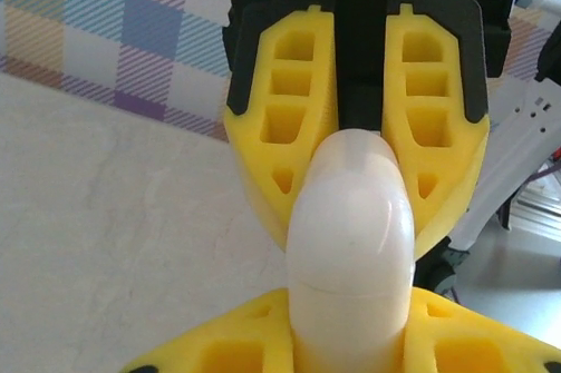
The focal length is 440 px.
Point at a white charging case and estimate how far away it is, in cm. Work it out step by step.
Position in the image: (349, 251)
Endpoints: (287, 267), (414, 267)
Size in pixels = 414 − 287 = 127 px
True size ≈ 1.9 cm
Distance = focal length × true size ÷ size in pixels = 440 × 1.9 ÷ 127 = 6.6 cm
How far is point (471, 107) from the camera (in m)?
0.10
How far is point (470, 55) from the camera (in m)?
0.11
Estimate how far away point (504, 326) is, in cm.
7.1
